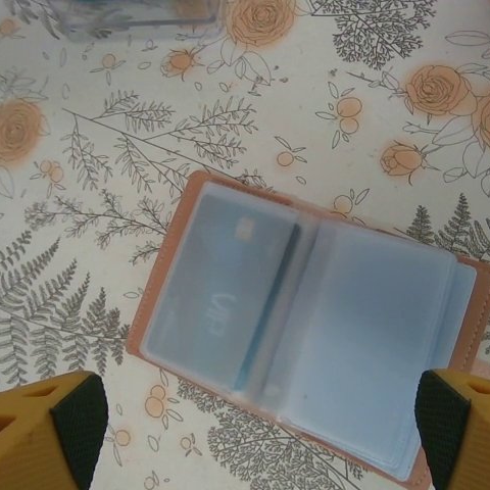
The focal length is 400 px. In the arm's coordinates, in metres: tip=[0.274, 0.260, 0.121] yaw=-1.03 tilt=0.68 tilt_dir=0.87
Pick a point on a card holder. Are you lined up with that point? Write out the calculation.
Card holder: at (309, 316)
Where the gripper would land if it went straight down: (314, 354)
Error right in the image ≈ -0.001 m
Error up in the image ≈ 0.017 m
Image right, in the arm's axes = (cos(yaw), sin(yaw)) = (cos(-1.03), sin(-1.03)) = (0.515, -0.857)
Image up, in the arm's axes = (-sin(yaw), cos(yaw)) = (0.857, 0.515)
Move = error right × image right + error up × image up = -0.001 × (0.515, -0.857) + 0.017 × (0.857, 0.515) = (0.014, 0.010) m
New position = tip + move = (0.274, 0.260) + (0.014, 0.010) = (0.288, 0.270) m
Distance to move = √(0.014² + 0.010²) = 0.017 m
Lined up (within 0.02 m)? 0.017 < 0.02, so yes
